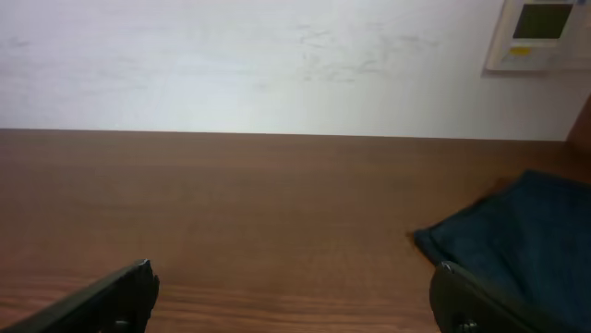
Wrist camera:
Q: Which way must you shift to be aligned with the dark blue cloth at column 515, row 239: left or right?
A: Right for the dark blue cloth at column 515, row 239.
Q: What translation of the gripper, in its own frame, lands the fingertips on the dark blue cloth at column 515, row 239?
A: The gripper should go 25.6cm right, 14.8cm down and 20.7cm forward.
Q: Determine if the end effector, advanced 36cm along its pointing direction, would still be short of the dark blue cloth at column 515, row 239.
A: No.
